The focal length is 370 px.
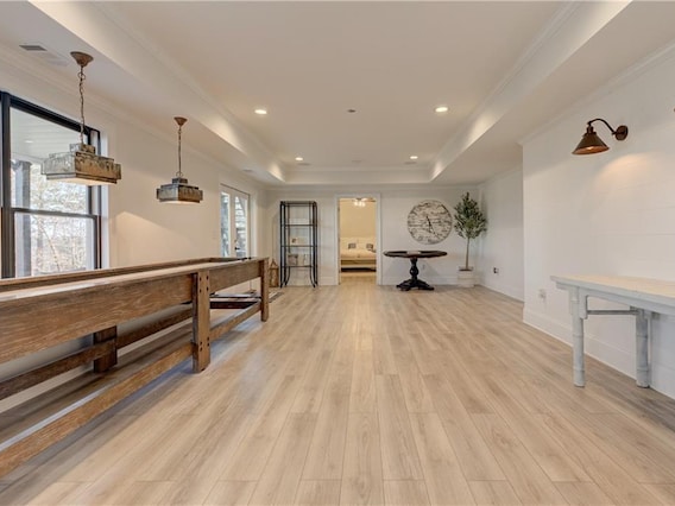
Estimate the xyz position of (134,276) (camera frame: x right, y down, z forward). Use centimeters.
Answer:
(-138, 16, 255)

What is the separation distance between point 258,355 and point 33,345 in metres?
1.91

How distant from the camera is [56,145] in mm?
3026

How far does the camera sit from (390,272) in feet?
27.8

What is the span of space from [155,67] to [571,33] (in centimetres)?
298

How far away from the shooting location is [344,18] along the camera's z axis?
8.15 ft

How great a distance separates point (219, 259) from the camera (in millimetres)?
4676

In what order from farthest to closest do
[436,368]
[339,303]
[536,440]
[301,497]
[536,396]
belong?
[339,303] > [436,368] > [536,396] > [536,440] > [301,497]

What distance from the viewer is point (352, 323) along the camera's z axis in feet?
14.8

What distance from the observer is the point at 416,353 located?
3.30m

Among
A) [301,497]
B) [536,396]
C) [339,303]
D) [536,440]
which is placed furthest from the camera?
[339,303]

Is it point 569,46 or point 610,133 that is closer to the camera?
point 569,46

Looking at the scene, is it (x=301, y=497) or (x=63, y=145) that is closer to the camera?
(x=301, y=497)

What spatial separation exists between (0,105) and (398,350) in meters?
3.47

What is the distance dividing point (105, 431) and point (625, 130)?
3.93 metres

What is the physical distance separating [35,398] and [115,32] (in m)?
2.42

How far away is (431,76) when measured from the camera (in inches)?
133

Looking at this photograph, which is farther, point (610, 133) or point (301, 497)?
point (610, 133)

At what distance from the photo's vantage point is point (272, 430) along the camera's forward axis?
6.58ft

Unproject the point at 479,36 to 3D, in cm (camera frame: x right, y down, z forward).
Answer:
(104, -159, 270)

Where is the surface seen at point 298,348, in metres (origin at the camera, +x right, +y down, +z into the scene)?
(-0.36, 0.90, 3.50)

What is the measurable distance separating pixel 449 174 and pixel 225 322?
4.83m

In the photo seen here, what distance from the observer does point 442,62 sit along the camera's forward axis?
3.10 meters
